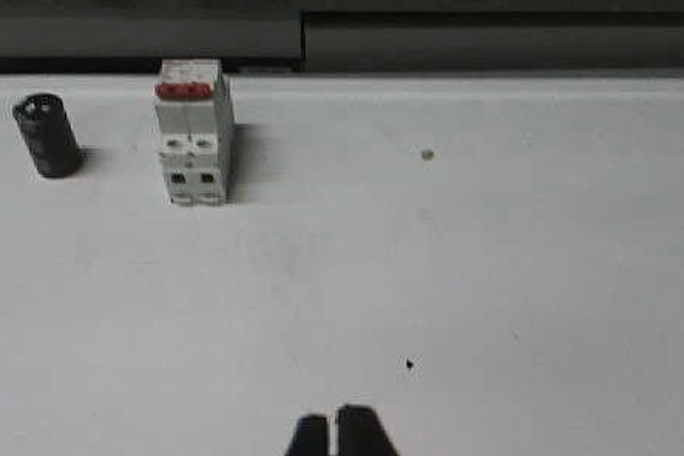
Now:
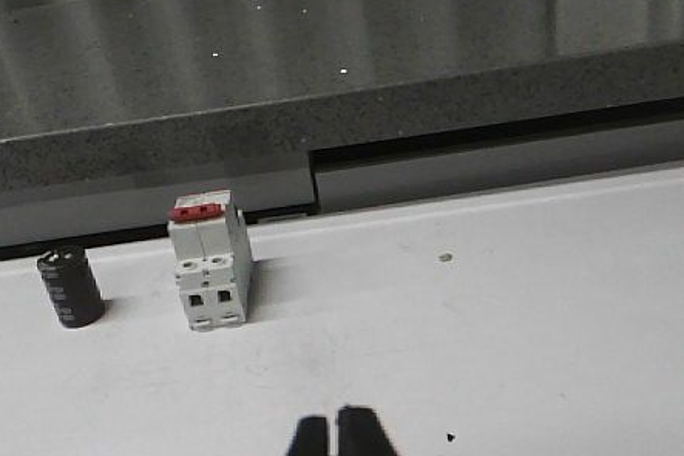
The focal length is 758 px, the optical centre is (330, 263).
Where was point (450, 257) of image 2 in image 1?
[431, 154]
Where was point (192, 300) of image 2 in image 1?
[174, 178]
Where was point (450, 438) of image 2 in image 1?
[409, 365]
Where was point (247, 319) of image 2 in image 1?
[228, 199]
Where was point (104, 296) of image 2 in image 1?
[80, 143]
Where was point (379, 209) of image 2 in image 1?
[366, 77]
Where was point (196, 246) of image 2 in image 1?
[182, 123]
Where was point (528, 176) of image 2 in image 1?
[521, 61]
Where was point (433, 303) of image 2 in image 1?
[408, 208]
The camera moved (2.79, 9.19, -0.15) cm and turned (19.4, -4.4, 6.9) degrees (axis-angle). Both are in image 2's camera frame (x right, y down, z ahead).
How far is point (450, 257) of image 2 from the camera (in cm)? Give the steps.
Same point in image 1: (431, 154)
Lens distortion: small
Corrected for the turn = (431, 154) rotated by (-19.4, 4.4, -6.9) degrees = (494, 398)
Parallax in y = 398 − 257 = 141 px
Pixels from centre = 398 − 263 = 135 px
Depth = (focal length × move down − pixels from centre × move ahead) / parallax = (758 × 9.19 − 135 × (-0.15)) / 141 = (6966.02 − (-20.25)) / 141 = 6986.27 / 141 = 49.5 cm
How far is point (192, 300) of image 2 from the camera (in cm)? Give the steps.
Same point in image 1: (174, 178)
Lens distortion: small
Corrected for the turn = (174, 178) rotated by (-19.4, 4.4, -6.9) degrees = (238, 453)
Parallax in y = 453 − 300 = 153 px
Pixels from centre = 453 − 263 = 190 px
Depth = (focal length × move down − pixels from centre × move ahead) / parallax = (758 × 9.19 − 190 × (-0.15)) / 153 = (6966.02 − (-28.5)) / 153 = 6994.52 / 153 = 45.7 cm
